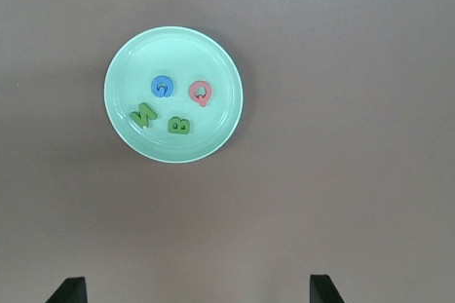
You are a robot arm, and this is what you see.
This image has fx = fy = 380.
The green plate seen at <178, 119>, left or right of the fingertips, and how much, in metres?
0.052 metres to the left.
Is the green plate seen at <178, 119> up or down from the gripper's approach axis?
Up.
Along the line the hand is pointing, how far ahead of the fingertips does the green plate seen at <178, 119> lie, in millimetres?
414 millimetres.
